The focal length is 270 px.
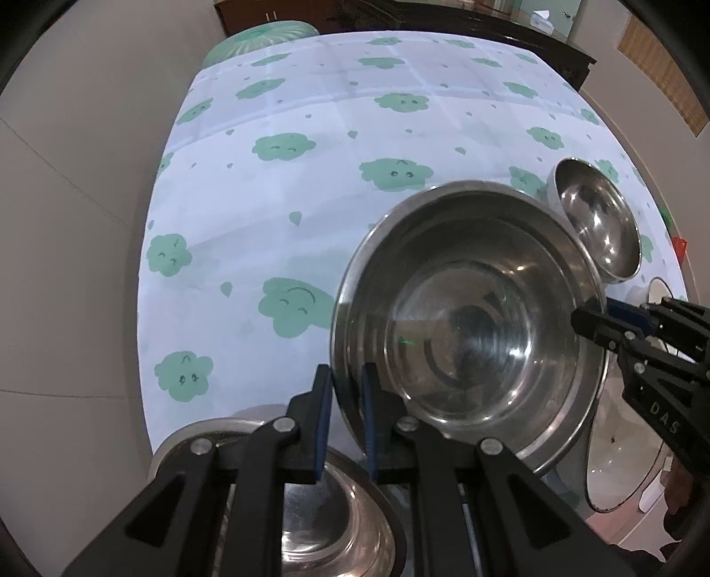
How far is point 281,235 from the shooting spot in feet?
0.722

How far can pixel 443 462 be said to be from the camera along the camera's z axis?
6.1cm

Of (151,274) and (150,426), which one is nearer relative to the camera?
(150,426)

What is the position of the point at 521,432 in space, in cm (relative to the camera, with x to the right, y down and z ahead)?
(11.6, 8.6, 13.8)

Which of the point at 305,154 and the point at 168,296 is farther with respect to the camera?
the point at 305,154

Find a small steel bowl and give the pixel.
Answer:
(599, 221)

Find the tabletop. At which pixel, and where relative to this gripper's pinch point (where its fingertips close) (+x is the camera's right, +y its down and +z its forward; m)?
(275, 190), offset (-0.067, -0.141, 0.101)

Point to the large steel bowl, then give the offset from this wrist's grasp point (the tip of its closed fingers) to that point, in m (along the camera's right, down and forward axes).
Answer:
[471, 329], offset (0.086, -0.017, 0.042)

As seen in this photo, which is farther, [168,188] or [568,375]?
[168,188]

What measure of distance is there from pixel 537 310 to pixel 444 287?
76 millimetres

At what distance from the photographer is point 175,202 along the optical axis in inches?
9.45

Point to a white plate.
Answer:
[621,462]

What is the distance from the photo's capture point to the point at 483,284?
174mm

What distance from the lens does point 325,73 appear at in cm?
27.9

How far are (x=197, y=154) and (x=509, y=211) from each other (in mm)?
331

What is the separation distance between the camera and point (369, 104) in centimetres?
25.5

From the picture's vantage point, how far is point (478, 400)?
16.6 cm

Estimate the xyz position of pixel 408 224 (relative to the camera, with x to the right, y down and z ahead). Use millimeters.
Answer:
(33, -42, 136)

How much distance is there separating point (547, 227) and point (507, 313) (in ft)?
0.226

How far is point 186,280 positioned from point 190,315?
0.034 m

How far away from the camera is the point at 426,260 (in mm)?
164
